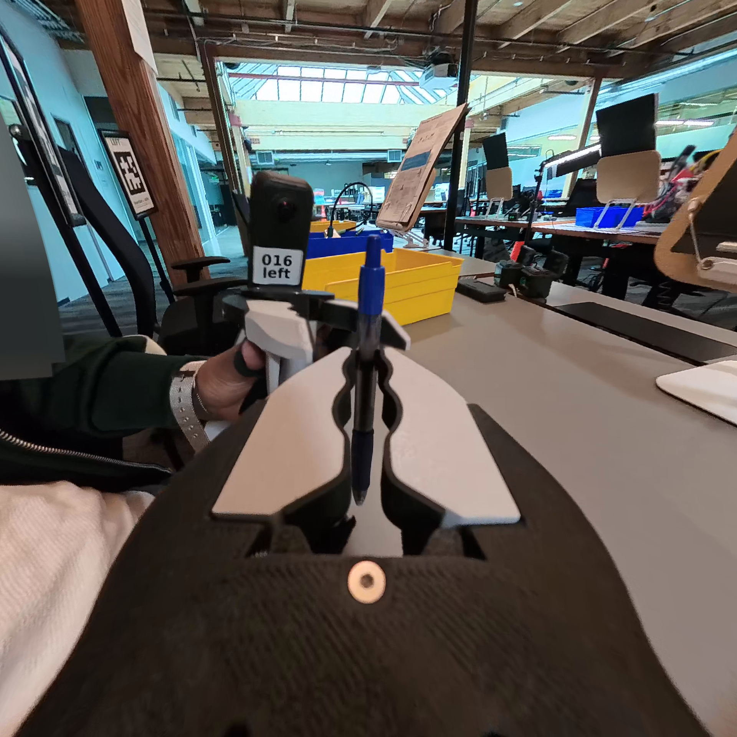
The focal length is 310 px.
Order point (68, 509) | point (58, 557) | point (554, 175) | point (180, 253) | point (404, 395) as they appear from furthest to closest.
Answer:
point (554, 175) → point (180, 253) → point (68, 509) → point (58, 557) → point (404, 395)

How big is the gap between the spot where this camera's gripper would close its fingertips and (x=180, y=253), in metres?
1.90

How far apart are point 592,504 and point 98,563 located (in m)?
0.34

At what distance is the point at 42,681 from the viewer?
0.486ft

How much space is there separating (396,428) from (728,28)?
865.1cm

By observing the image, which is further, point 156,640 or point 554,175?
point 554,175

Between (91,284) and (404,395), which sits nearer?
(404,395)

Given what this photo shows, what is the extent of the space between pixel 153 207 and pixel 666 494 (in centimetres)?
194.4

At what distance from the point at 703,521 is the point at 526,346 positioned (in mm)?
293

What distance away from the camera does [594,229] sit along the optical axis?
70.23 inches

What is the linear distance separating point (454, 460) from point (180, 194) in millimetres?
1956

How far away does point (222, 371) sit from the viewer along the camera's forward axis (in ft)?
0.84

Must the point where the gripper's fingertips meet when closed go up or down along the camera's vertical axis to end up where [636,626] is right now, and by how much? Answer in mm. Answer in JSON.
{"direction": "down", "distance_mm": 48}

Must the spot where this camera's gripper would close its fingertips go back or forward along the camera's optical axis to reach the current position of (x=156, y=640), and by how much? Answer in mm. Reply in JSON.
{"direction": "back", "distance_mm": 102}

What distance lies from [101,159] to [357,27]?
13.478ft

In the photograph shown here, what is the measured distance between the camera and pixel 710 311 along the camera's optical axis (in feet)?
7.30

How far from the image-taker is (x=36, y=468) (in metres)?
0.24

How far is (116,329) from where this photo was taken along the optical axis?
2.523ft

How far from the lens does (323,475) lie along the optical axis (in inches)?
2.85

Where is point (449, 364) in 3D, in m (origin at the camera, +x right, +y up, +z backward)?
(0.114, 0.006, -0.436)

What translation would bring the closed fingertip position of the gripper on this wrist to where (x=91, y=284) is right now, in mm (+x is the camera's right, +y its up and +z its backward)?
(-636, 186, -565)

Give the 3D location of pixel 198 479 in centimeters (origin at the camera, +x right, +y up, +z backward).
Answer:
(-3.9, -2.5, -7.1)

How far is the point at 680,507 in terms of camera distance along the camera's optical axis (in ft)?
0.75

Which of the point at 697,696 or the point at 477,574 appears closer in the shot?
the point at 477,574

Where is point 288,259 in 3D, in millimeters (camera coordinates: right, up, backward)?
(-65, 89, -252)

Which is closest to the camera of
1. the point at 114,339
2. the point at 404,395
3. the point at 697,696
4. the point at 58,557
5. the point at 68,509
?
the point at 404,395

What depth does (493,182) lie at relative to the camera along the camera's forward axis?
2562 millimetres
